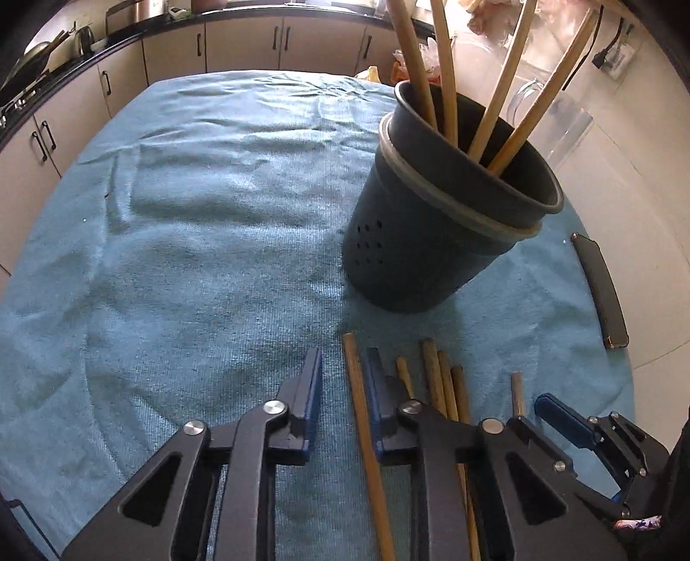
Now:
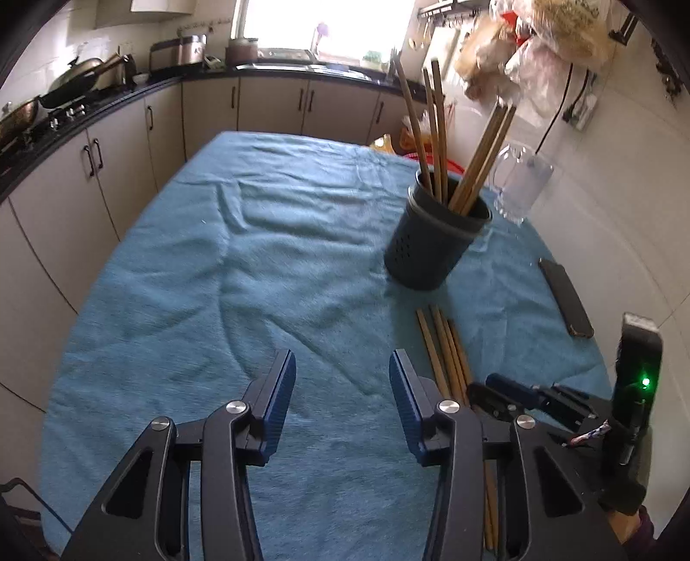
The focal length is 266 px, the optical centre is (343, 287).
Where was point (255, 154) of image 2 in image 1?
[180, 101]
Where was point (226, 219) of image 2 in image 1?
[109, 210]
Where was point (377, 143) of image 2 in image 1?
[361, 75]
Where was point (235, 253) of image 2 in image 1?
[103, 272]
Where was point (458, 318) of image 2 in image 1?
[468, 360]
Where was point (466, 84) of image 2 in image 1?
[469, 16]
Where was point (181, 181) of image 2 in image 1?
[81, 160]
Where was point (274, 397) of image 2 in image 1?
on the gripper
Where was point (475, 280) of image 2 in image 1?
[497, 279]
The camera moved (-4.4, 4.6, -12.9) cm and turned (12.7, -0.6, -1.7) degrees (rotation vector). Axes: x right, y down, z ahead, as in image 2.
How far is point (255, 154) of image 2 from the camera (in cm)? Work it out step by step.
Same point in image 1: (180, 101)
Lens distortion: too large to triangulate
Depth ~ 40.1 cm
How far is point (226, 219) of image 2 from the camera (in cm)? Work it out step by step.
Same point in image 1: (109, 210)
Lens distortion: too large to triangulate
Depth ~ 28.1 cm
